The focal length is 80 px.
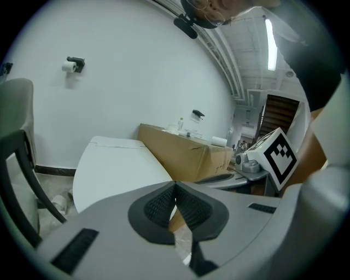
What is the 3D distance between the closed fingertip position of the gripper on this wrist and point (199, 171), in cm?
25.2

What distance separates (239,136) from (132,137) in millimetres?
4805

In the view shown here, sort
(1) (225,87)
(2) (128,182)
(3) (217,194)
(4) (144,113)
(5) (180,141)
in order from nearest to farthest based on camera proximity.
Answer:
(3) (217,194) → (2) (128,182) → (5) (180,141) → (4) (144,113) → (1) (225,87)

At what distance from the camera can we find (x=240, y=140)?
3539 millimetres

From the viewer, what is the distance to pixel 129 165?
13.51 inches

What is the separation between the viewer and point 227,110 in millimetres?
2530

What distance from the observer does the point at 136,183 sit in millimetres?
261

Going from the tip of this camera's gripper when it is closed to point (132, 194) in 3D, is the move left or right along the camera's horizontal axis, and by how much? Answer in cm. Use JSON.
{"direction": "left", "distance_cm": 4.8}

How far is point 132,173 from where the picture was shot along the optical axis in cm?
30.1

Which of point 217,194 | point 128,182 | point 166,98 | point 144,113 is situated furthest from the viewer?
point 166,98

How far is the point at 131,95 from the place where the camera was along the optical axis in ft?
2.409

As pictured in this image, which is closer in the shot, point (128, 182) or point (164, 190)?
point (164, 190)

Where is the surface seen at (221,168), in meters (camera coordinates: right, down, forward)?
(0.297, 0.174, 0.462)

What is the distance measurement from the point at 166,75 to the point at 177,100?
0.362m

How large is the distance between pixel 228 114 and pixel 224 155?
302.9cm

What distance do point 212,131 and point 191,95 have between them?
3.981 ft

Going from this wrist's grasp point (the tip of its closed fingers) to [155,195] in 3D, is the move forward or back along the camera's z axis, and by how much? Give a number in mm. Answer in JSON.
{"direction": "back", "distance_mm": 42}

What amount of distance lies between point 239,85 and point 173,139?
2.956 m

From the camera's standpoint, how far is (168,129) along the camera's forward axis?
30.45 inches

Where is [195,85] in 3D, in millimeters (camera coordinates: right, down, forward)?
(370, -949, 1256)

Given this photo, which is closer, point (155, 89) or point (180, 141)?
point (180, 141)

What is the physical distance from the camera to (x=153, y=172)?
35.4 centimetres

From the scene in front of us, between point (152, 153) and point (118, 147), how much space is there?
0.231 metres

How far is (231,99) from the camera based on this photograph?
8.696 ft

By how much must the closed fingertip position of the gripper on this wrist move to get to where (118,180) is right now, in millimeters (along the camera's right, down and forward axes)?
(-194, 85, 127)

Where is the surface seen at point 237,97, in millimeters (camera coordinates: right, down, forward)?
(2390, -1601, 2434)

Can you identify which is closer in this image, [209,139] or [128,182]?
[128,182]
